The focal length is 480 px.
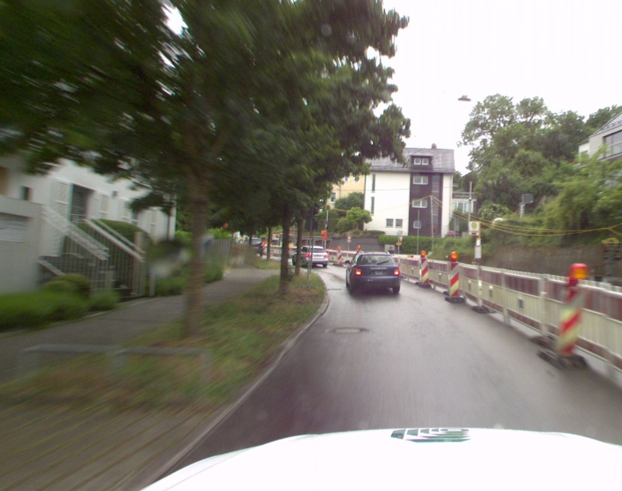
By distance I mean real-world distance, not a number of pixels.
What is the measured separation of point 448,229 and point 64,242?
45.9 metres

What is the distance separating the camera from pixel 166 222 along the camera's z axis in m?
22.3

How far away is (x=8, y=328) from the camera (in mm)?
8718

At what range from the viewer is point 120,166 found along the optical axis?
8.78 m

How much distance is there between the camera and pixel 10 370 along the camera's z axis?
6.28m

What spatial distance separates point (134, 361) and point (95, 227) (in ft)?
31.1

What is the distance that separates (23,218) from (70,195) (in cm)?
488

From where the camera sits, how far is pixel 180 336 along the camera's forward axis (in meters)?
6.65

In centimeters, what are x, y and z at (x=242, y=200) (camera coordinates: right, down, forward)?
(-121, -89, 1017)

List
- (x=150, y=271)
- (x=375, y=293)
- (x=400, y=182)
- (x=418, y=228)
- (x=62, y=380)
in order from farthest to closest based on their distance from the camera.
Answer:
(x=400, y=182), (x=418, y=228), (x=375, y=293), (x=150, y=271), (x=62, y=380)

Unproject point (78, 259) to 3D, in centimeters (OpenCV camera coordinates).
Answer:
(-489, 30, 1214)

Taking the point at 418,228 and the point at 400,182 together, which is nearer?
the point at 418,228

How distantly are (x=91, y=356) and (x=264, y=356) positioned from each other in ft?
6.43

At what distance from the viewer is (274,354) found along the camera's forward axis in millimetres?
6854

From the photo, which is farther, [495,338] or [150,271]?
[150,271]

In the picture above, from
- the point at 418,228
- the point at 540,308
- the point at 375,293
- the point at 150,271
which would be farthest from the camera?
the point at 418,228

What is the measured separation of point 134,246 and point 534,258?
20073mm

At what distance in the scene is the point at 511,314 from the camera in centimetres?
893

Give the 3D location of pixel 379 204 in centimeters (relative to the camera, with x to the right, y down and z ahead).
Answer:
(857, -485, 5653)

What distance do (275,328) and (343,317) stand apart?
2.44 m

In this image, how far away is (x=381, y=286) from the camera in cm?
1531

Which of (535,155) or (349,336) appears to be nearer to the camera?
(349,336)

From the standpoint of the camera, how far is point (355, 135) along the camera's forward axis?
1110 cm
